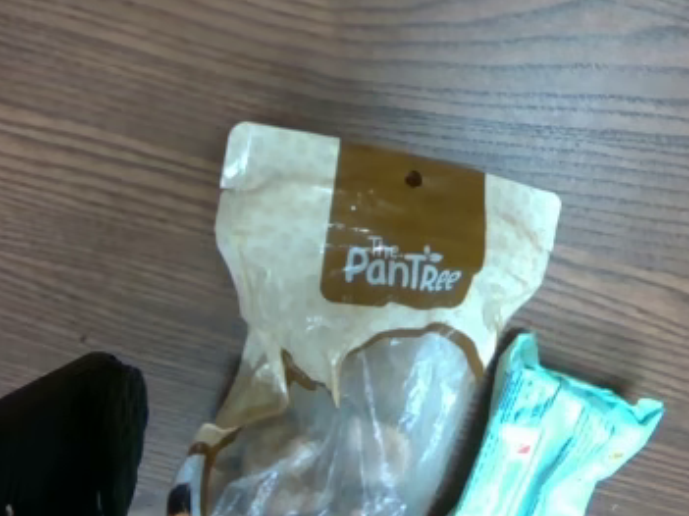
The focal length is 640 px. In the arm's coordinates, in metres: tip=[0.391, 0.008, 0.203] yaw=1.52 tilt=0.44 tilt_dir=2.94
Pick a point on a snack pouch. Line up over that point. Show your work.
Snack pouch: at (385, 244)
Spot straight below the gripper: (406, 244)
Error right in the picture: about -0.008 m
Error up in the picture: about 0.000 m
Picture right, in the arm's axes = (cos(yaw), sin(yaw)) = (cos(1.52), sin(1.52)) = (0.051, 0.999)
Picture up, in the arm's axes = (-sin(yaw), cos(yaw)) = (-0.999, 0.051)
Move = error right * picture right + error up * picture up = -0.008 * (0.051, 0.999) + 0.000 * (-0.999, 0.051) = (0.000, -0.008) m
Goal = tip + move = (0.391, 0.008) + (0.000, -0.008) = (0.391, 0.000) m
Length of the move = sqrt(0.000^2 + (-0.008)^2) = 0.008 m
Lined up before the move (within 0.02 m)? 0.008 < 0.02, so yes
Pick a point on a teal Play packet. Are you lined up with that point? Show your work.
Teal Play packet: at (568, 430)
Spot straight below the gripper: (406, 244)
Error right in the picture: about 0.072 m
Error up in the picture: about -0.084 m
Picture right, in the arm's axes = (cos(yaw), sin(yaw)) = (cos(1.52), sin(1.52)) = (0.051, 0.999)
Picture up, in the arm's axes = (-sin(yaw), cos(yaw)) = (-0.999, 0.051)
Move = error right * picture right + error up * picture up = 0.072 * (0.051, 0.999) + (-0.084) * (-0.999, 0.051) = (0.088, 0.068) m
Goal = tip + move = (0.391, 0.008) + (0.088, 0.068) = (0.479, 0.076) m
Length of the move = sqrt(0.088^2 + 0.068^2) = 0.111 m
Lined up (within 0.02 m)? 0.111 >= 0.02, so no
